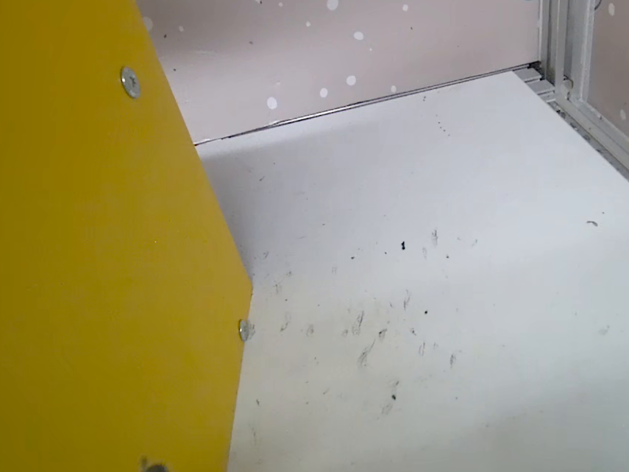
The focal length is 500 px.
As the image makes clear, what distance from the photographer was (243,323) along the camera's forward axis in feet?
0.917

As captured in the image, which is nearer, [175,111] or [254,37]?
[175,111]

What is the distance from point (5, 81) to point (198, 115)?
0.365 metres

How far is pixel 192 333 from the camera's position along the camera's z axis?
0.716ft

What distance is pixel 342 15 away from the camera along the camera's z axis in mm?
451

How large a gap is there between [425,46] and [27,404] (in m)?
0.431

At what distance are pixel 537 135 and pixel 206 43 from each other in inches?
11.78

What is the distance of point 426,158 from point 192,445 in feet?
0.800

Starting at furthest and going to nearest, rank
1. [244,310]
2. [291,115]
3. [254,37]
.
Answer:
1. [291,115]
2. [254,37]
3. [244,310]

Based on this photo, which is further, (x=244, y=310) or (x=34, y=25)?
(x=244, y=310)

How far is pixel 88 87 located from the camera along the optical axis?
175 mm

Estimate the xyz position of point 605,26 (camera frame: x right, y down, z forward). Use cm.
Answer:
(26.0, -17.6, 39.1)

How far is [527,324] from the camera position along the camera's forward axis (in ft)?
0.780

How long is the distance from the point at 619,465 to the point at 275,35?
0.410m

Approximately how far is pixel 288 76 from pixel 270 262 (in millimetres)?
224

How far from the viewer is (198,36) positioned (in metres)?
0.460

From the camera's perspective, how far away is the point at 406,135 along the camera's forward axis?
398 mm

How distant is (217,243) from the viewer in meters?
0.261

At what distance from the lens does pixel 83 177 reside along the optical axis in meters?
0.165

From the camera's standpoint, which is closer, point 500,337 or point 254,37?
point 500,337

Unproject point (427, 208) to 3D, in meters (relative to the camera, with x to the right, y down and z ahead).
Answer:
(0.077, -0.017, 0.323)

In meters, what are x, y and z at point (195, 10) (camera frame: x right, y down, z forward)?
(-0.098, -0.183, 0.449)

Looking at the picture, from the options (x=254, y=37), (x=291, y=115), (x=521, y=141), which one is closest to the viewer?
(x=521, y=141)
